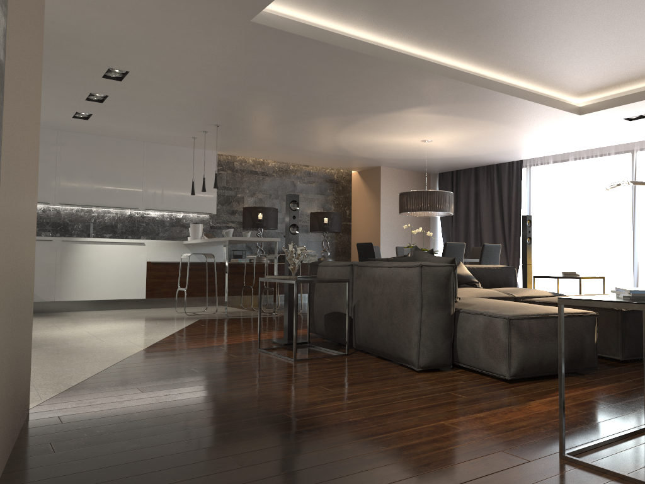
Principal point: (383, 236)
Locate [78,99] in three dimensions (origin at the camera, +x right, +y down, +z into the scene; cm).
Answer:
(-343, -154, 623)

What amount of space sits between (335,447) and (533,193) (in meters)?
8.55

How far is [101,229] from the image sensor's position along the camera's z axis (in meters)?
8.30

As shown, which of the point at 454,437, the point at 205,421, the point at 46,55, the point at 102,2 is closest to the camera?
the point at 454,437

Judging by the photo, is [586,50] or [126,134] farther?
[126,134]

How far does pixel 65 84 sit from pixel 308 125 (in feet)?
9.19

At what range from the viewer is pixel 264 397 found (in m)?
2.80

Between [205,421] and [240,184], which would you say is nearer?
[205,421]

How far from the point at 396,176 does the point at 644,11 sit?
21.3 ft

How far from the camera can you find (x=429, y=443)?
210 cm

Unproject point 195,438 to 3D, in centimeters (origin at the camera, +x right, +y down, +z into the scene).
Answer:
(-72, 78, 213)

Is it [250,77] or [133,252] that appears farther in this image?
[133,252]

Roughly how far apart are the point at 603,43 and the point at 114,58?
14.5 ft

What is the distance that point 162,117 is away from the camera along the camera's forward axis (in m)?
6.99

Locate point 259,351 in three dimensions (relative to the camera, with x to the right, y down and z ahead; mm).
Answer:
(-944, 880, 4225)

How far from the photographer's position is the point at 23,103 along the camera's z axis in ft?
6.52

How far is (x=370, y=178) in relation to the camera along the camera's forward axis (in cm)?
1059

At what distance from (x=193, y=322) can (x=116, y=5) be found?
3504mm

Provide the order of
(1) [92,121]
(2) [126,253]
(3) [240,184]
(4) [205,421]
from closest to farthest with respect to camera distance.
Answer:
(4) [205,421] < (1) [92,121] < (2) [126,253] < (3) [240,184]

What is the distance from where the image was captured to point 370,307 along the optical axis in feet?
13.0

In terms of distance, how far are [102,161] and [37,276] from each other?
1.87 metres

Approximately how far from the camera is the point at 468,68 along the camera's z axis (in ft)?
18.7

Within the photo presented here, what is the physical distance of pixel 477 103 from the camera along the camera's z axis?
6.28 m
